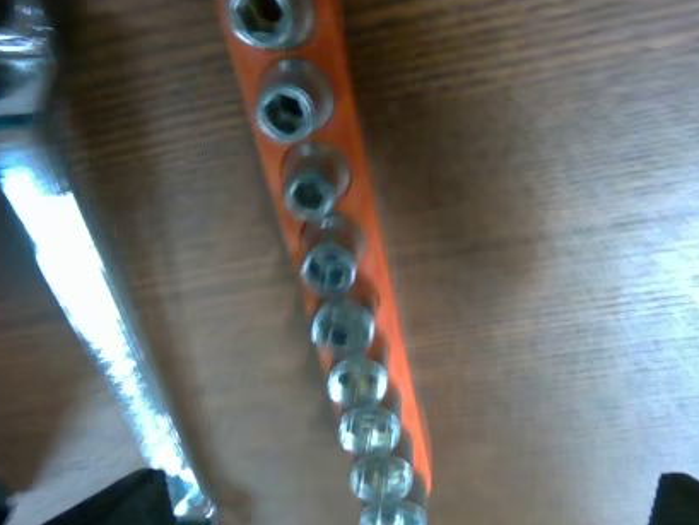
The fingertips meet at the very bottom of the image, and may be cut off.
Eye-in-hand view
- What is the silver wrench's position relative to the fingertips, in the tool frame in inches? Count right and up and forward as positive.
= -2.4, 2.8, 0.8
